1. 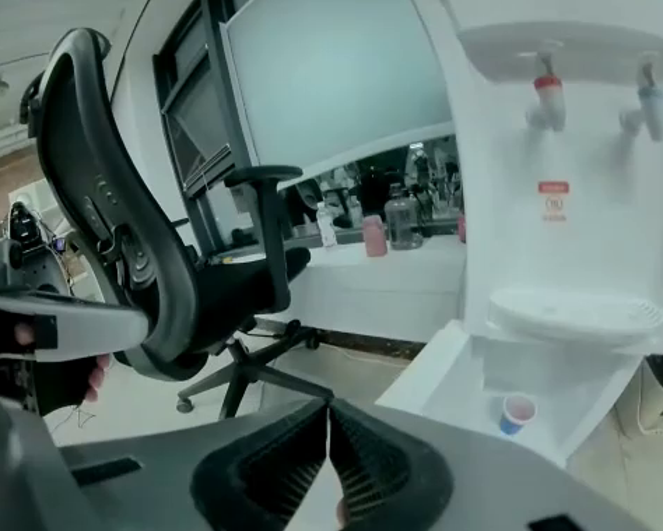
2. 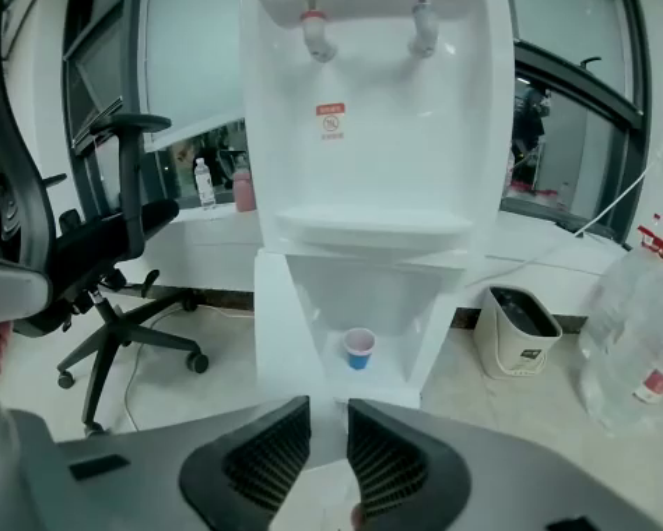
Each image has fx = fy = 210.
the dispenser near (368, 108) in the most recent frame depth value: 21.1 centimetres
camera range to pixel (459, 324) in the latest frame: 65.2 centimetres
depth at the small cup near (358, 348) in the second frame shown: 45.2 centimetres
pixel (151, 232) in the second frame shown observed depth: 51.3 centimetres
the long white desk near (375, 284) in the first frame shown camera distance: 66.5 centimetres
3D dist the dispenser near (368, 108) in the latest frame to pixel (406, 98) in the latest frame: 4.3 centimetres
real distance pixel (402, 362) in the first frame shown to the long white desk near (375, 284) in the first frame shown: 30.5 centimetres
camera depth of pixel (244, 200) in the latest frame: 69.5 centimetres
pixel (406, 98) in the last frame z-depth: 19.6 centimetres
